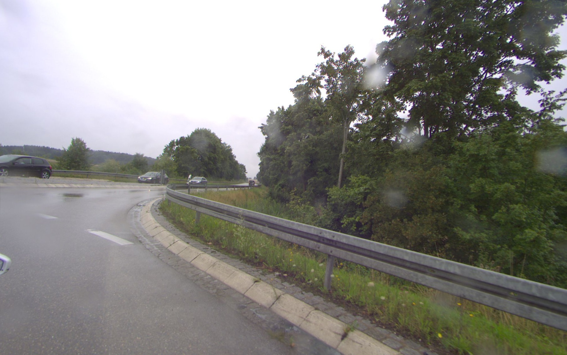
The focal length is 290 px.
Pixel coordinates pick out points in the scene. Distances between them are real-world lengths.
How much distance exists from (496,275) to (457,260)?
223 centimetres

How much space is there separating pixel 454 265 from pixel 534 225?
1905mm

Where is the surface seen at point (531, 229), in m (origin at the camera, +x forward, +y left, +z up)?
(6.36, -5.38, -0.92)

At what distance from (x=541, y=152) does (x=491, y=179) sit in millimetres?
1194

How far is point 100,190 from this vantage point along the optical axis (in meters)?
16.7

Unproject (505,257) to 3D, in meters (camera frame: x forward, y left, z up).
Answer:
(6.07, -4.60, -1.44)

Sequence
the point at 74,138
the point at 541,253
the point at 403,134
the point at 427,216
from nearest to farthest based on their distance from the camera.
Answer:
the point at 541,253 < the point at 427,216 < the point at 403,134 < the point at 74,138

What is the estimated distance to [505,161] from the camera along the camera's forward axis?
7405mm

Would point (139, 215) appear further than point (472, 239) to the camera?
Yes

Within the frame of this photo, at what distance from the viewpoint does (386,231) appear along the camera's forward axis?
8338 mm

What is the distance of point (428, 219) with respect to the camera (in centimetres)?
737

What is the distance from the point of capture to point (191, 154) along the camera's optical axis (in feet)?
253

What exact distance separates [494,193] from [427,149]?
94.5 inches

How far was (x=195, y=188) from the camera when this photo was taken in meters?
19.3

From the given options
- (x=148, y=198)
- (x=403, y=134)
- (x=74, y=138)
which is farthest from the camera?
(x=74, y=138)

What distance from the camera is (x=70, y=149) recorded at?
112ft

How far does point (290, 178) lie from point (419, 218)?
25.2 m

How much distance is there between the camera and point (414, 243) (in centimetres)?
750

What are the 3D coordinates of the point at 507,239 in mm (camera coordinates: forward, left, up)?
(7876, -6012, -1405)

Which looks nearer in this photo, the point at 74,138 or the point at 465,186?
the point at 465,186

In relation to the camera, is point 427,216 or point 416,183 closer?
point 427,216

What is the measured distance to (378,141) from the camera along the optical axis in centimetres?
1398

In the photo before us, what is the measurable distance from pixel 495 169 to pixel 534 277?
2434mm
